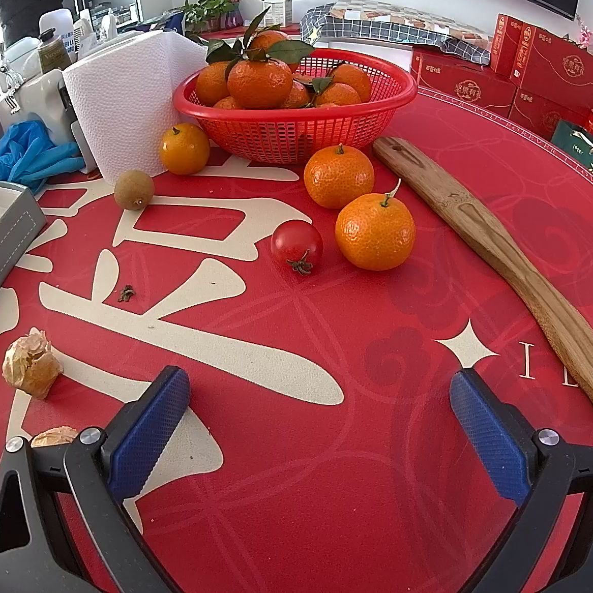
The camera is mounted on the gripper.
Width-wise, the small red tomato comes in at 2 centimeters.
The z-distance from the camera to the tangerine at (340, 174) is 15 centimeters.
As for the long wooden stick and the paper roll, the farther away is the paper roll.
